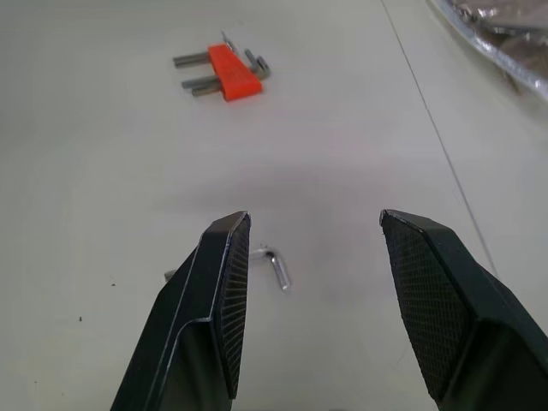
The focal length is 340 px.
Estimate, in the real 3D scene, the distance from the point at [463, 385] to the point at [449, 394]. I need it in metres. 0.005 metres
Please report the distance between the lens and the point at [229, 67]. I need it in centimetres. 25.8 centimetres
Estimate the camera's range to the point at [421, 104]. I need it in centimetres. 32.0 centimetres
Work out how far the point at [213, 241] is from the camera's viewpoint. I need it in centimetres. 7.5 centimetres
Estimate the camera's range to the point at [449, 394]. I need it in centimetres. 6.6 centimetres
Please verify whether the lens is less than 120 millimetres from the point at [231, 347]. yes
